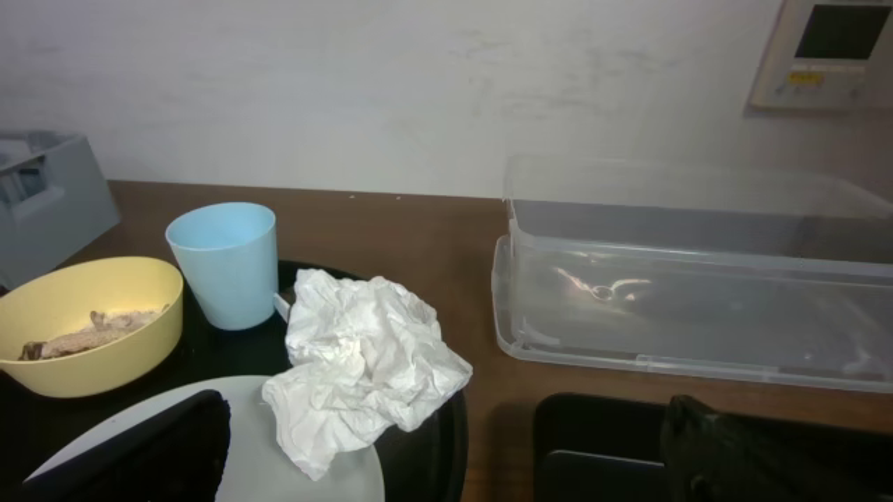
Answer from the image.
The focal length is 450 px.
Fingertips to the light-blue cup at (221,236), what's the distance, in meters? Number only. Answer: 0.336
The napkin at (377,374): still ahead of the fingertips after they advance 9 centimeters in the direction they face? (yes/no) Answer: yes
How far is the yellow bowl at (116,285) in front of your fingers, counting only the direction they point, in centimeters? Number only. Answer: 24.4
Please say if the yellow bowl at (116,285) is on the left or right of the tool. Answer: left
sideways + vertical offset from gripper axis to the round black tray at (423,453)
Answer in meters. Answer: left 0.012 / down 0.149
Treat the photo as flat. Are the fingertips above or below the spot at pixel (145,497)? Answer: above
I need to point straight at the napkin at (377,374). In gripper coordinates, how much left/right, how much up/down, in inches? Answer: left 1.6 / down 4.3
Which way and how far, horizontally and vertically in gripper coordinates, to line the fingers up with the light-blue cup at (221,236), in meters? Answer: left 0.185 / down 0.074
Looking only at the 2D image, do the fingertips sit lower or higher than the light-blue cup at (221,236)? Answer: lower
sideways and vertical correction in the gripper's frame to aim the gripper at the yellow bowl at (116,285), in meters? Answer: left 0.265 / down 0.106
